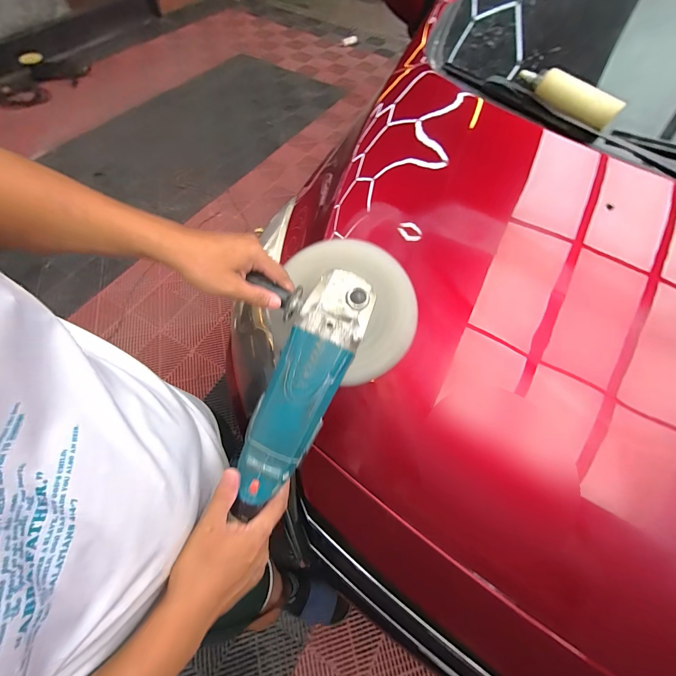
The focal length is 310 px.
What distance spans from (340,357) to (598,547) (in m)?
0.724

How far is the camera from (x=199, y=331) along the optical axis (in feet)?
4.913

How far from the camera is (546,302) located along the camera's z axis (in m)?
2.010

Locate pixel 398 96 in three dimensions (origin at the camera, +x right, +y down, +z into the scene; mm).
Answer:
(172, -693, 894)

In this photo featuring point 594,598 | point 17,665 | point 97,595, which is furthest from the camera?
point 594,598

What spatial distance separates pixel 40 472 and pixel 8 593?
6.4cm

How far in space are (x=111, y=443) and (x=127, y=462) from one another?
0.072ft

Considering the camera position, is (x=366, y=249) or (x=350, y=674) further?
(x=350, y=674)

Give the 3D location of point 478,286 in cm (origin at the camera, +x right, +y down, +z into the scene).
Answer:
(22.9, -8.4, 51.0)

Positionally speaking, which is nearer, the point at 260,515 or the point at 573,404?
the point at 260,515

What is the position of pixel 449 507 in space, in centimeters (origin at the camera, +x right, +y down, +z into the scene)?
(26.3, 40.2, 73.9)

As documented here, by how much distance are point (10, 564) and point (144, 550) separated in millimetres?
103

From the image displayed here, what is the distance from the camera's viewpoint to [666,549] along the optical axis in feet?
2.040

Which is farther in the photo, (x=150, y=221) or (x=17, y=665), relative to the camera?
(x=150, y=221)

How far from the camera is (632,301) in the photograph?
1724 mm

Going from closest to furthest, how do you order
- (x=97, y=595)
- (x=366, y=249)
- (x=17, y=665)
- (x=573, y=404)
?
(x=17, y=665)
(x=97, y=595)
(x=366, y=249)
(x=573, y=404)

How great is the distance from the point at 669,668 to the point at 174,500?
765 millimetres

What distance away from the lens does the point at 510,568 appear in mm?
633

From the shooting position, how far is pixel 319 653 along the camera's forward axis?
96.7 centimetres

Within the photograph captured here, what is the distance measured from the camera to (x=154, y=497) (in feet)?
0.901

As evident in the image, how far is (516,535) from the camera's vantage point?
0.674 meters

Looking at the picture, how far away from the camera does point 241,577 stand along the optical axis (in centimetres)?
32.8

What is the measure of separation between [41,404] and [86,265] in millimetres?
1901
